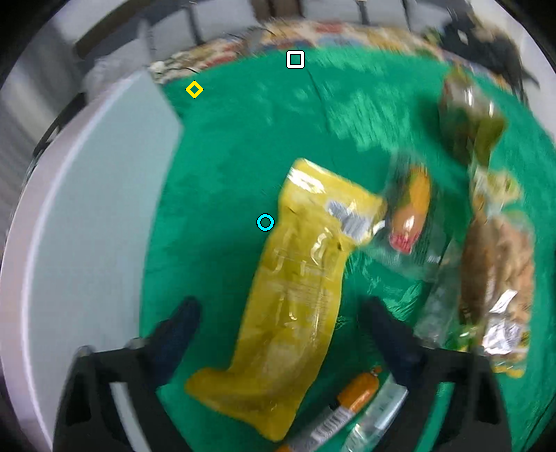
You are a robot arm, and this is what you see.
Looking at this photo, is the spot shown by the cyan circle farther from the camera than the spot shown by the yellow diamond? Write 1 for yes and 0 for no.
0

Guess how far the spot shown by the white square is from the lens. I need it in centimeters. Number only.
25.0

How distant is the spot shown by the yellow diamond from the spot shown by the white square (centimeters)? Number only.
16.6

